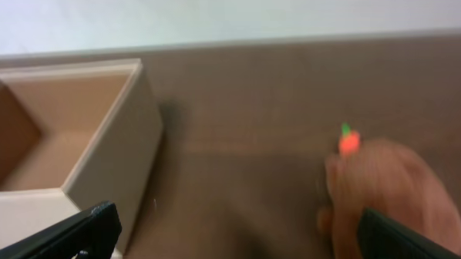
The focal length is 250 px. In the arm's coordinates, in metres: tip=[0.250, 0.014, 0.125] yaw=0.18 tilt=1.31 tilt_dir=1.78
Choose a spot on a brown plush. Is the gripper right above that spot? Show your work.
Brown plush: at (383, 179)
Spot straight below the gripper: below the picture
Gap right in the picture: about 0.103 m
Gap up in the picture: about 0.071 m
Picture right, in the arm's axes = (cos(yaw), sin(yaw)) = (cos(0.18), sin(0.18)) = (0.984, 0.179)
Picture up, in the arm's axes = (-sin(yaw), cos(yaw)) = (-0.179, 0.984)
Move = gap right * picture right + gap up * picture up = 0.103 * (0.984, 0.179) + 0.071 * (-0.179, 0.984) = (0.089, 0.088) m
Target = tip + move = (0.250, 0.014) + (0.089, 0.088) = (0.339, 0.102) m
Length of the move = sqrt(0.089^2 + 0.088^2) = 0.125 m
Lined up (within 0.02 m)? 0.125 >= 0.02, so no
